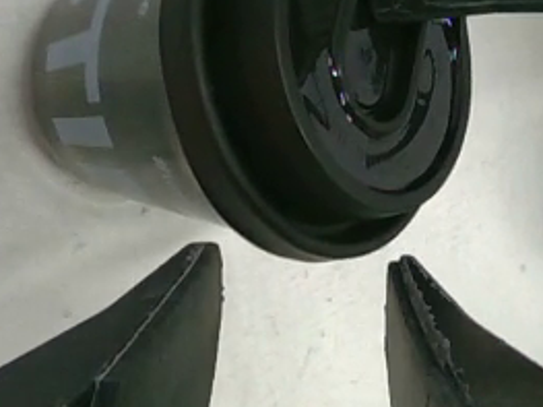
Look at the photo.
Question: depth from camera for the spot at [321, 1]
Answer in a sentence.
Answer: The estimated depth of the spot at [321, 1] from the camera is 16.2cm.

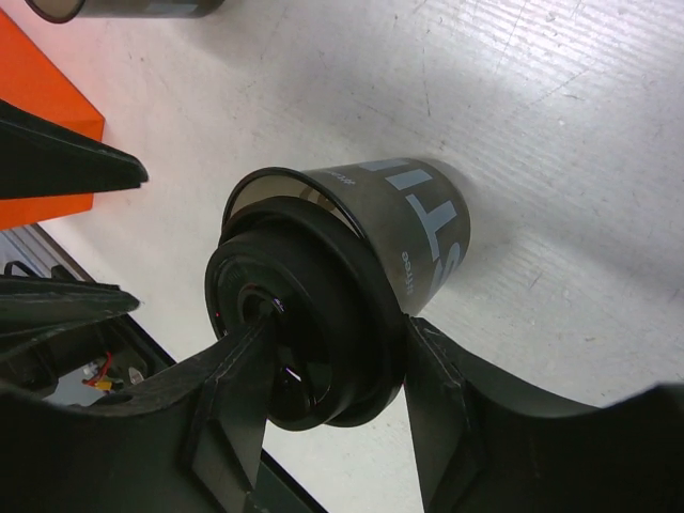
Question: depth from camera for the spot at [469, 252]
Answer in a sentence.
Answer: The estimated depth of the spot at [469, 252] from the camera is 21.6cm.

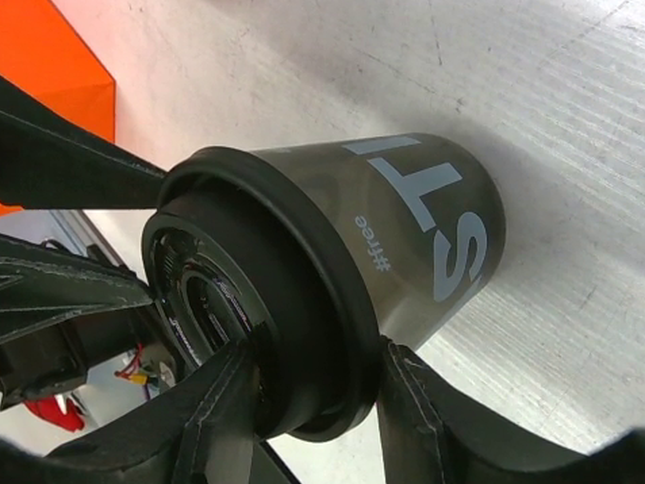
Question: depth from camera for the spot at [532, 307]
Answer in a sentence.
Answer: The estimated depth of the spot at [532, 307] from the camera is 19.5cm.

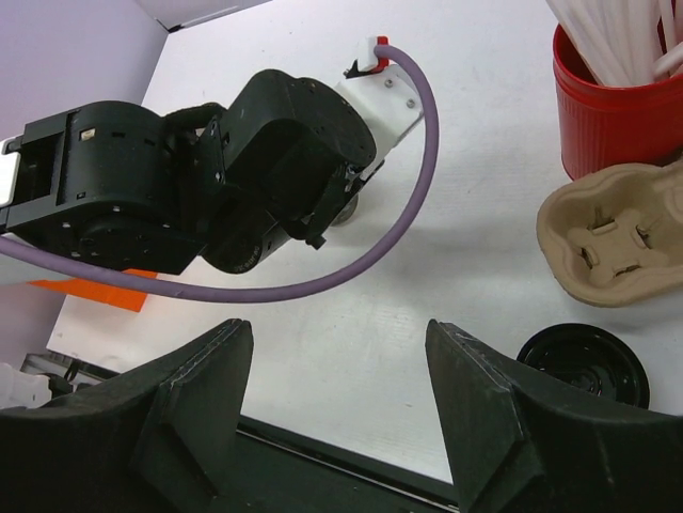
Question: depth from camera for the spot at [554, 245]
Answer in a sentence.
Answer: The estimated depth of the spot at [554, 245] from the camera is 33.5cm.

